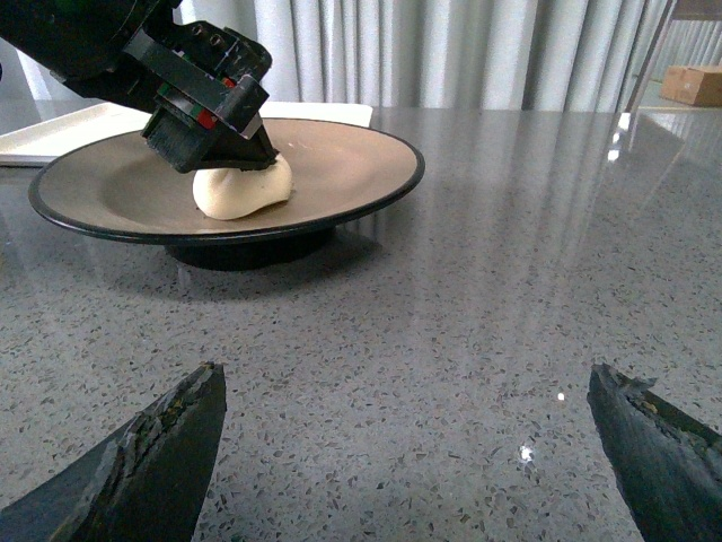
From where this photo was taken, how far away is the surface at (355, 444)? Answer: 0.154 meters.
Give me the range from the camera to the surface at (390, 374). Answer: 0.184 meters.
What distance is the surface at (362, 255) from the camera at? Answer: 0.274 meters.
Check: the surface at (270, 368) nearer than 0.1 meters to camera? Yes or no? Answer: No.
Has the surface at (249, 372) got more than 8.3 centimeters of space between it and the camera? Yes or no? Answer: Yes.
